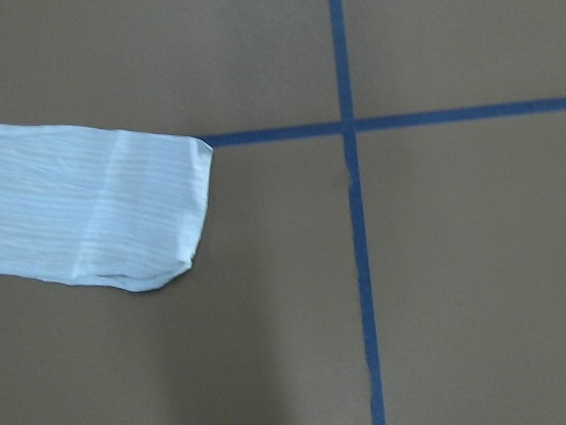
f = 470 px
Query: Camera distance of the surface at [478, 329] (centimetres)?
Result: 35.5 cm
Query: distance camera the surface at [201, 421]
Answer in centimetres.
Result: 36.3 cm
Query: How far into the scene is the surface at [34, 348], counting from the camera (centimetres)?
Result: 37.3 cm
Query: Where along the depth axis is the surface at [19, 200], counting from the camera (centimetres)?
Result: 37.2 cm
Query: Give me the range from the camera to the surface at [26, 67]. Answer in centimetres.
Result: 38.7 cm
